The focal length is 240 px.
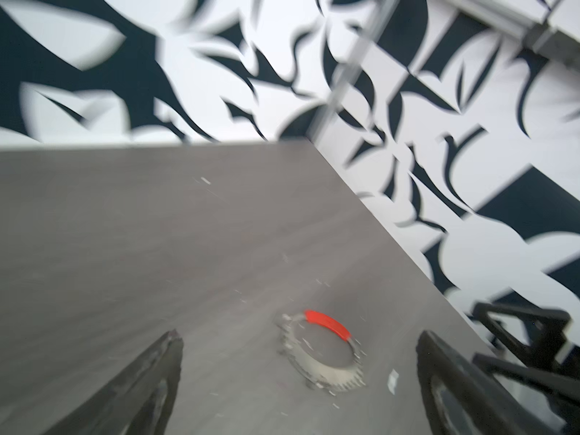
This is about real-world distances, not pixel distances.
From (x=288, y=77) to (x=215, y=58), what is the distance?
0.641ft

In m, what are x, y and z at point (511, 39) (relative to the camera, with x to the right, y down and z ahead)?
(0.428, -0.321, 0.443)

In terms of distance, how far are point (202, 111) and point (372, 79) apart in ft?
1.512

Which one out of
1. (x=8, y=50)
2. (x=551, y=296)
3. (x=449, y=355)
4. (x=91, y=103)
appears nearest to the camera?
(x=449, y=355)

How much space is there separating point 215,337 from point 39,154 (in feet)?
1.233

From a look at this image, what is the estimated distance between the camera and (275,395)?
0.310 m

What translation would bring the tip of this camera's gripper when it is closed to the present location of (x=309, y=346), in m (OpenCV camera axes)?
(0.028, 0.130, 0.269)

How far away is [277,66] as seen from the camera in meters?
0.564

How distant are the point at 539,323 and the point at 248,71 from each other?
1.999 ft

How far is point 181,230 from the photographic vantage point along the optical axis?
39.6 cm

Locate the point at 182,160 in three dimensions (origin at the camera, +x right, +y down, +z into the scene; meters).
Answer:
(-0.218, -0.110, 0.496)

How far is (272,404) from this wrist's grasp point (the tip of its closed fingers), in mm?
264

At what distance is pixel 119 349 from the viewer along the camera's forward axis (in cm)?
27.6

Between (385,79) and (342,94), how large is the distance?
0.134m

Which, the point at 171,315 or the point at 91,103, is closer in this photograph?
the point at 171,315

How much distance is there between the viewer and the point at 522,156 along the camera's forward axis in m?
0.467

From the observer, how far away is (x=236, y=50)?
48.4 centimetres

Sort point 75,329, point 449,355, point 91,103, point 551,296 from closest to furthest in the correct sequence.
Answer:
point 449,355 → point 75,329 → point 91,103 → point 551,296

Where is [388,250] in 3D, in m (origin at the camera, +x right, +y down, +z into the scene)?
(0.242, 0.074, 0.594)

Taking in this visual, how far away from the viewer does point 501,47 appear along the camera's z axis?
17.89 inches

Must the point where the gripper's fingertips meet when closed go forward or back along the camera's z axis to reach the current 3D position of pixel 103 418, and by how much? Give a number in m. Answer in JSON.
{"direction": "back", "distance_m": 0.028}

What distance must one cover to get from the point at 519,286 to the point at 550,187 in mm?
206

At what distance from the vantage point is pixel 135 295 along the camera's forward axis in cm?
31.4

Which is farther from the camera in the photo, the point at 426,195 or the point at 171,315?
the point at 426,195

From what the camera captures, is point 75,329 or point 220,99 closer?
point 75,329

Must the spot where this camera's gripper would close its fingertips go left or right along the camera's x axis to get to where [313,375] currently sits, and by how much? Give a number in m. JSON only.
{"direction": "right", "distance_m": 0.031}

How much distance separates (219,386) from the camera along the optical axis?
292mm
